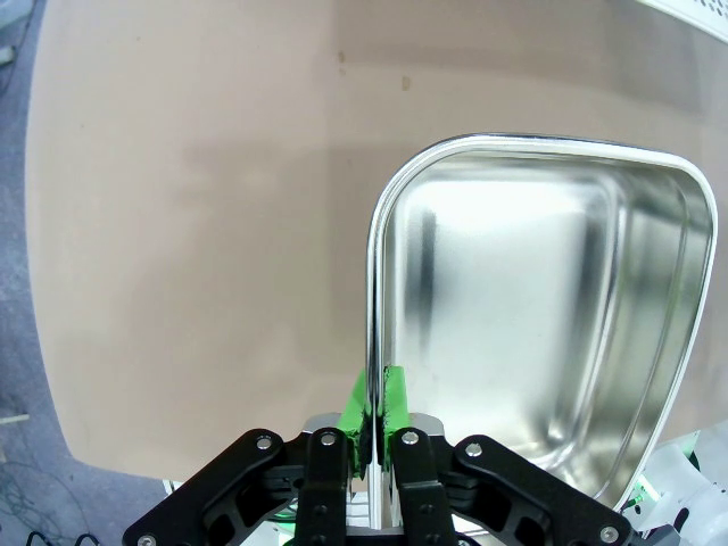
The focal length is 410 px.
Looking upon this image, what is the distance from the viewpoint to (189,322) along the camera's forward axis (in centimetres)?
34.8

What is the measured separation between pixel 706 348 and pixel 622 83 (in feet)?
1.213

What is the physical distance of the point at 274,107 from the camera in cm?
31.5

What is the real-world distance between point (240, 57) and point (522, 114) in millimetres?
252

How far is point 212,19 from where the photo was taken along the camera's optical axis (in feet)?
0.957

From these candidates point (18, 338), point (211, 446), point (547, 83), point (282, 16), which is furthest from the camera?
point (18, 338)

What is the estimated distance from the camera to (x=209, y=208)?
328mm

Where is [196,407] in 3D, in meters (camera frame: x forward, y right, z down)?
(0.367, -0.163, 0.126)

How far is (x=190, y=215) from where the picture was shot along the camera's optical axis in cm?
32.8

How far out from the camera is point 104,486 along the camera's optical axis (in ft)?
4.280

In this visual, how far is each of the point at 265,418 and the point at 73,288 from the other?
22.8 centimetres

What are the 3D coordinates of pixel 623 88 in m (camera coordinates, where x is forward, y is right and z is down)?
(0.334, 0.269, -0.197)

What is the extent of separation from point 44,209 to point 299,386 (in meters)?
0.305

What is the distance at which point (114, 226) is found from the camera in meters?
0.323

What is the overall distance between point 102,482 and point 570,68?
1901 millimetres

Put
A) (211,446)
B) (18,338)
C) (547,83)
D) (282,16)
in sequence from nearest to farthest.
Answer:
(282,16)
(547,83)
(211,446)
(18,338)

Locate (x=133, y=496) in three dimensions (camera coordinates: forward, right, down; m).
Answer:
(1.317, -0.923, 0.877)

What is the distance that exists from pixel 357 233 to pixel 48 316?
326mm

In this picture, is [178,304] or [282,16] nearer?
[282,16]

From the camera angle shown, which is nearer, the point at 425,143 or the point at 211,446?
the point at 425,143

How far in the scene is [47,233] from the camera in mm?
316

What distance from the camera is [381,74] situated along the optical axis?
1.039 ft

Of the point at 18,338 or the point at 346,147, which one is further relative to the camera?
the point at 18,338
